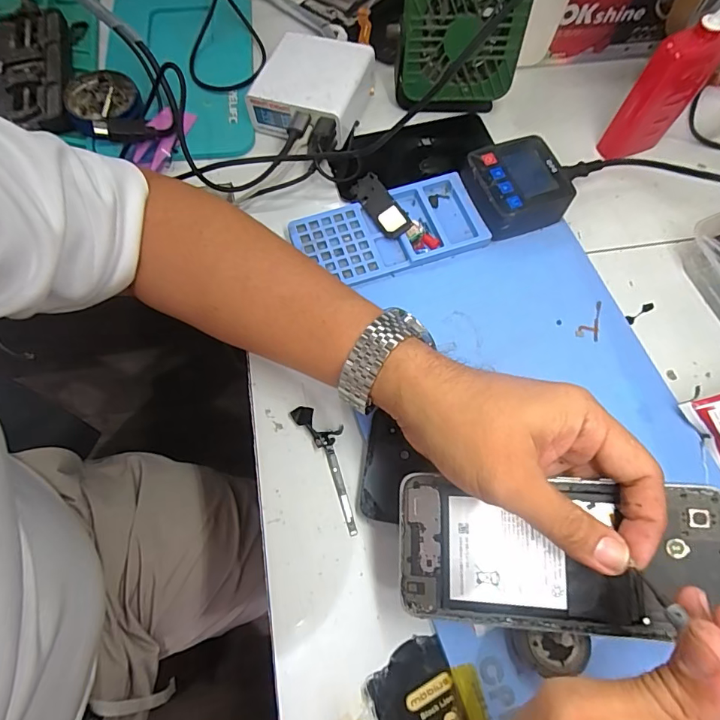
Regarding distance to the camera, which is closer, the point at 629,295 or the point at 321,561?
the point at 321,561

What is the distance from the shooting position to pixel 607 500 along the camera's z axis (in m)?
0.242

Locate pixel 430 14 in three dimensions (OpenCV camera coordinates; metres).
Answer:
(0.055, -0.270, 0.354)

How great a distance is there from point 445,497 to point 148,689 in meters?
0.381

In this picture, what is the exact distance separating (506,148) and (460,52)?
0.291 feet

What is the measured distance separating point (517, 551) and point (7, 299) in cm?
30.8

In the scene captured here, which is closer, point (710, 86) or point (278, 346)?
point (278, 346)

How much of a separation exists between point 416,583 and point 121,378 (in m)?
1.085

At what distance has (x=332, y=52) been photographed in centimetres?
39.0

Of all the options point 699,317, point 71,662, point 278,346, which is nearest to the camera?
point 278,346

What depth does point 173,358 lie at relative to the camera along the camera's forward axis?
3.711ft

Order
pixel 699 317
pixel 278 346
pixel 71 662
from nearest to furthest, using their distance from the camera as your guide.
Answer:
pixel 278 346, pixel 71 662, pixel 699 317

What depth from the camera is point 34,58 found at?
407 millimetres

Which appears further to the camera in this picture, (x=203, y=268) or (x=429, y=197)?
(x=429, y=197)

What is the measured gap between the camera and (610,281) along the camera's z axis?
0.376 meters

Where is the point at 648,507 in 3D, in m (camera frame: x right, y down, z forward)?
(0.137, 0.070, 0.222)

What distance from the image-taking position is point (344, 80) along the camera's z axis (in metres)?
0.372

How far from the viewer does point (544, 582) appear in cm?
24.3

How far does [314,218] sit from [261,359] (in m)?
0.123

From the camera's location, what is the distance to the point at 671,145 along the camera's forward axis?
1.427ft

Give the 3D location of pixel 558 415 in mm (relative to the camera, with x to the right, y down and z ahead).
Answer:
(96, 27, 223)

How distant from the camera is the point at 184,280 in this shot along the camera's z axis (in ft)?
0.958

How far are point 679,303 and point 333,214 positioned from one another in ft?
0.941
